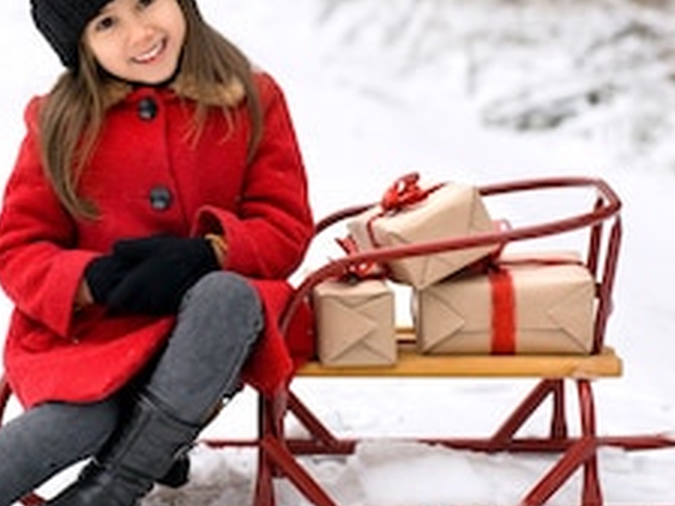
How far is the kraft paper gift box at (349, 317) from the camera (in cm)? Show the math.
Opposite edges: (355, 279), (355, 367)
True span ≈ 19.5 cm
Span in pixels = 367 − 279 = 88 px
Focal length ≈ 1360 px
Depth = focal length × true span / span in pixels = 1360 × 19.5 / 88 = 301.4 cm
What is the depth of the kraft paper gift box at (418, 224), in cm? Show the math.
Opposite edges: (357, 250), (477, 188)
True span ≈ 30.2 cm
Span in pixels = √((477 − 357)² + (250 − 188)²) = 135 px
Depth = focal length × true span / span in pixels = 1360 × 30.2 / 135 = 304.2 cm
